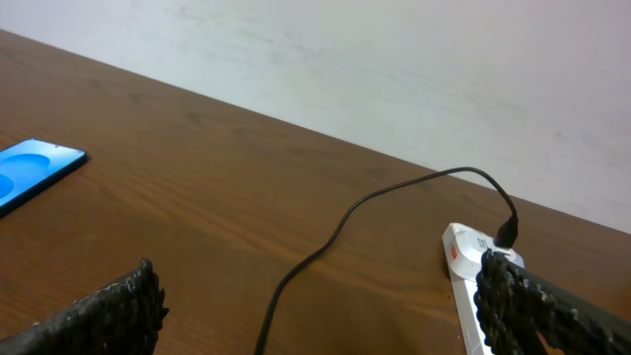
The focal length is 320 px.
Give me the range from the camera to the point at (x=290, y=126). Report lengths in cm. Approx. 61.8 cm
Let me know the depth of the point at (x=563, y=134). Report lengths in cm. Approx. 53.6 cm
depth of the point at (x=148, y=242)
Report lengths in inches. Approx. 12.0 in
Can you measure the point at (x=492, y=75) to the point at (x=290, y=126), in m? Approx. 0.358 m
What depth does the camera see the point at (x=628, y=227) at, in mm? Approx. 581 mm
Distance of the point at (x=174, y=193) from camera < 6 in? No
